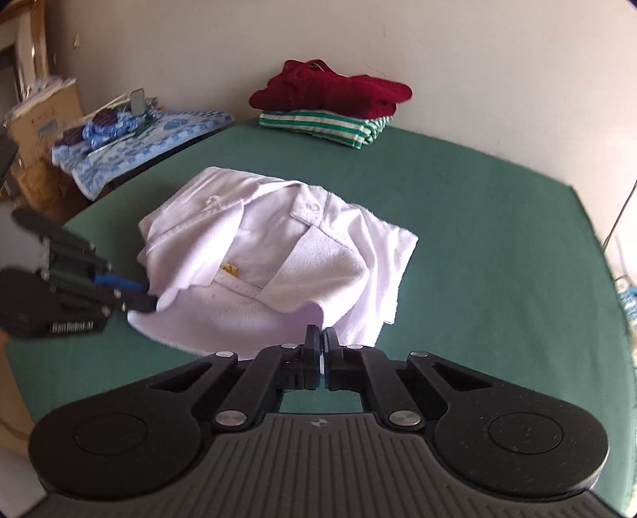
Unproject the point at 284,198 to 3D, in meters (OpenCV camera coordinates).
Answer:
(-0.036, -0.059, 0.285)

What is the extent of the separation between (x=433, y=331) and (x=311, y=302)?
0.14 m

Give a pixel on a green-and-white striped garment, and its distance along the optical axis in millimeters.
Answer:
(323, 126), 544 millimeters

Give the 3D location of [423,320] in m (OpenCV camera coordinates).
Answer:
(0.097, 0.059, 0.266)

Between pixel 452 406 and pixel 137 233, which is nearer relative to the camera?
pixel 452 406

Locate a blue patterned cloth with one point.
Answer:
(132, 142)

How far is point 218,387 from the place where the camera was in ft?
0.24

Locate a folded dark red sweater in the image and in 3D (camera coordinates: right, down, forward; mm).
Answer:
(330, 89), at (19, -321, 497)

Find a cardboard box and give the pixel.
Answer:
[40,131]

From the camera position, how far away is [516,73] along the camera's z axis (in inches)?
17.65

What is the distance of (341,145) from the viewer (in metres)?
0.55

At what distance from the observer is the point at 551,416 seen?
1.89 inches

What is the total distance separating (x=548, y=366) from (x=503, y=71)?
1.970 ft

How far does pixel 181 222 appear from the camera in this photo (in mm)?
280

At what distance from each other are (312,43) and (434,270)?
0.65 m

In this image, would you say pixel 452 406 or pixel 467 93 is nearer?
pixel 452 406

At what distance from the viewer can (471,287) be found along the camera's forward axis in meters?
0.29

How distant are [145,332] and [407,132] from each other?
2.118 ft

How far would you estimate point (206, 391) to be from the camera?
6.6 cm

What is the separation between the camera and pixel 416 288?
11.61 inches

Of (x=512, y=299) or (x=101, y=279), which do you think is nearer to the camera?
(x=101, y=279)
